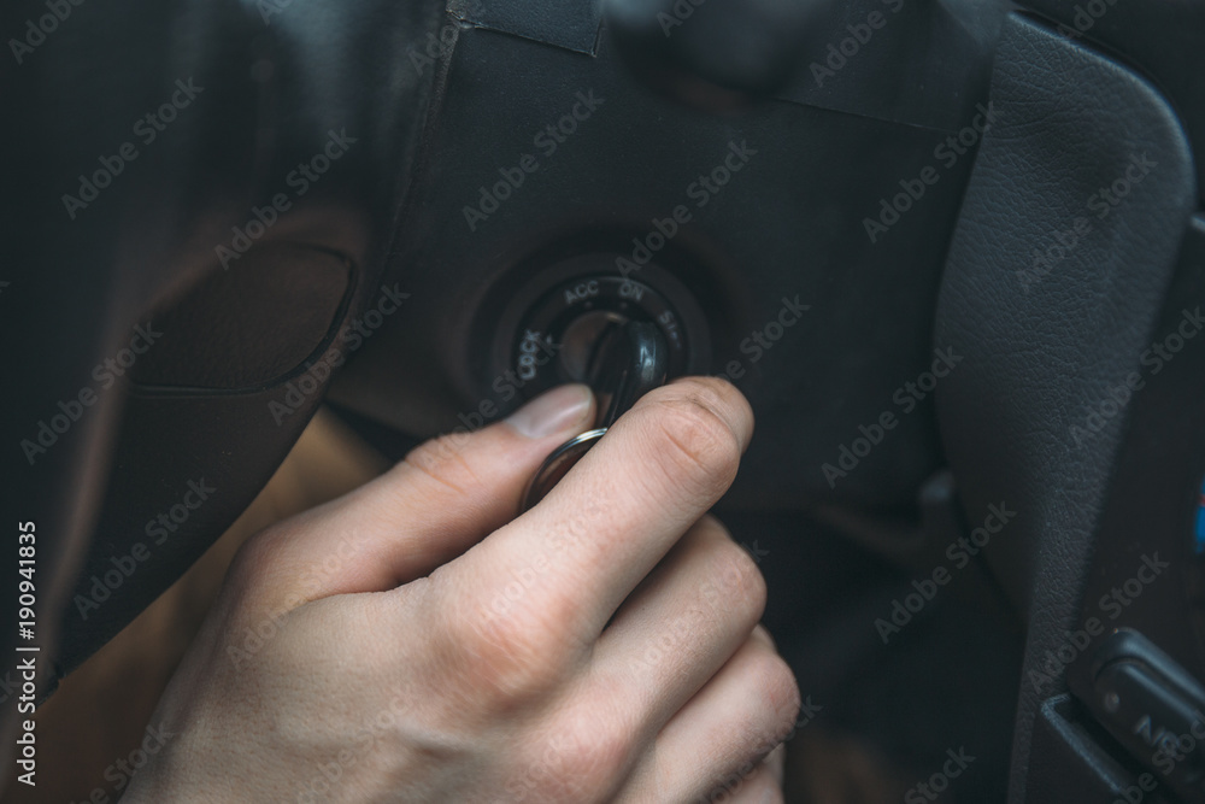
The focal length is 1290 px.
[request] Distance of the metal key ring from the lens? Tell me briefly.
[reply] About 10.0 in from the camera.
